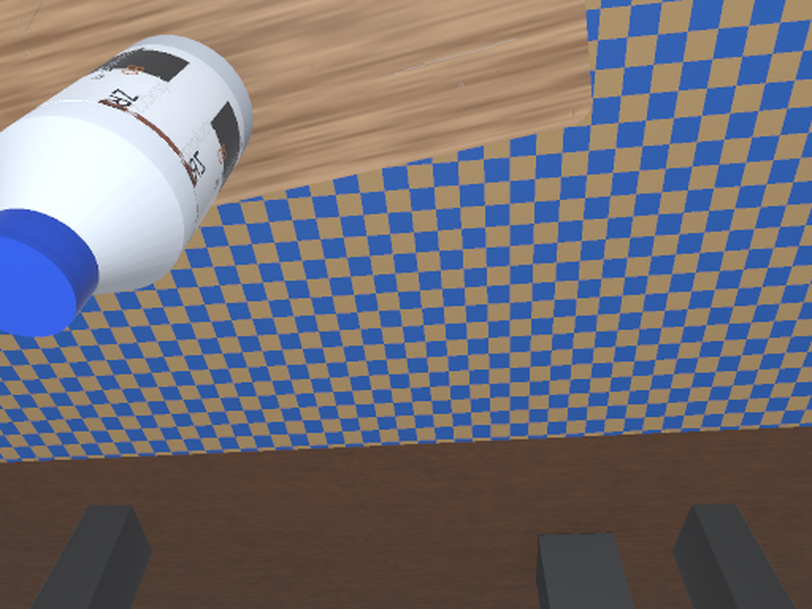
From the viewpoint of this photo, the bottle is six inches away.
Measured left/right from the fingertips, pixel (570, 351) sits three inches to the right.
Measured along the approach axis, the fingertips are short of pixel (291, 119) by seven inches.
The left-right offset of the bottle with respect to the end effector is three inches to the left.
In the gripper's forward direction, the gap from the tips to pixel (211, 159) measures five inches.
